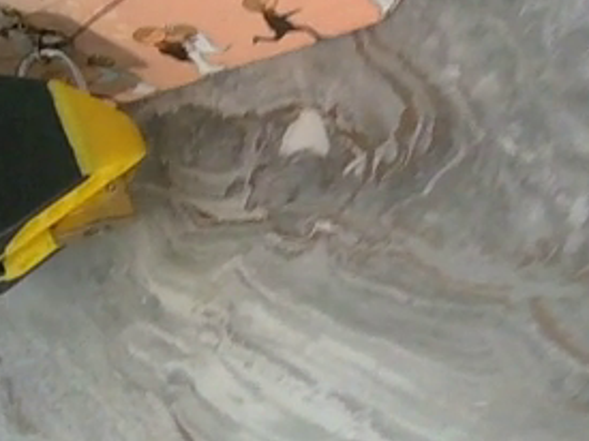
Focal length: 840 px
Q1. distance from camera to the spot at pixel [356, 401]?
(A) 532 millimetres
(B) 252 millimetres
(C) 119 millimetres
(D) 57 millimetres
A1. (B) 252 millimetres

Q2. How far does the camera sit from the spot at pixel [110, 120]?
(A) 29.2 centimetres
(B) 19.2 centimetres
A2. (A) 29.2 centimetres

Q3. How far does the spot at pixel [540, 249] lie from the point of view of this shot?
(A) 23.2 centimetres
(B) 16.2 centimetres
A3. (A) 23.2 centimetres

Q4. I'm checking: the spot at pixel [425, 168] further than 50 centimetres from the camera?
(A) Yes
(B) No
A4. (B) No

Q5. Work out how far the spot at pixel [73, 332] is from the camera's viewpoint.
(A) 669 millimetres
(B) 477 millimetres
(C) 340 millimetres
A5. (C) 340 millimetres

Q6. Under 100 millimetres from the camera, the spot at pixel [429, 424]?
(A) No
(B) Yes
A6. (A) No

